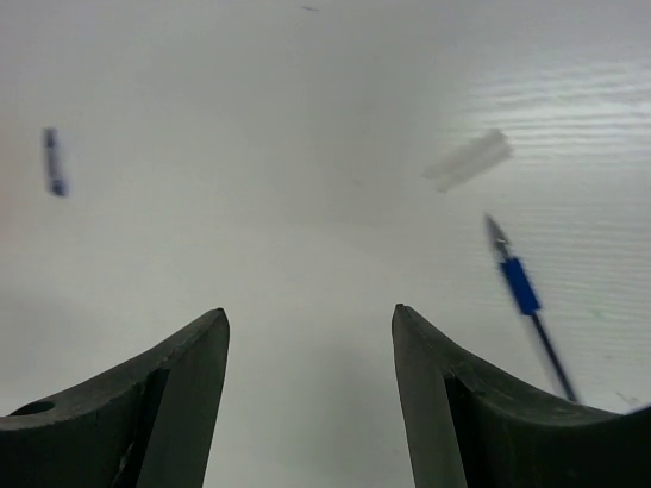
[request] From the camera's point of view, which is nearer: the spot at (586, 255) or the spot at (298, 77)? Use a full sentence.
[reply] Between the spot at (586, 255) and the spot at (298, 77), the one more in the foreground is the spot at (586, 255).
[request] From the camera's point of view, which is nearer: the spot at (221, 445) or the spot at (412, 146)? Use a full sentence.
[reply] Between the spot at (221, 445) and the spot at (412, 146), the one more in the foreground is the spot at (412, 146).
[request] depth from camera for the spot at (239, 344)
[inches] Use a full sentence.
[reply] In this image, the depth of the spot at (239, 344) is roughly 12.0 inches.
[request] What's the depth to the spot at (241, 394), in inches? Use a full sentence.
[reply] The spot at (241, 394) has a depth from the camera of 12.0 inches.
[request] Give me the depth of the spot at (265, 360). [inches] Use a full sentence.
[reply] Along the camera's viewing axis, the spot at (265, 360) is 11.8 inches out.
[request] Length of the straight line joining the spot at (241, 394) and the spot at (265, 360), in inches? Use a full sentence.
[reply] Taking depth into account, the spot at (241, 394) and the spot at (265, 360) are 1.2 inches apart.
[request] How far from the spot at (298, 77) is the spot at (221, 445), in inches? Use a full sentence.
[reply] From the spot at (221, 445) to the spot at (298, 77) it is 9.6 inches.
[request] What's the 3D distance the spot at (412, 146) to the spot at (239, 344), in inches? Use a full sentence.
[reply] The real-world distance between the spot at (412, 146) and the spot at (239, 344) is approximately 6.5 inches.
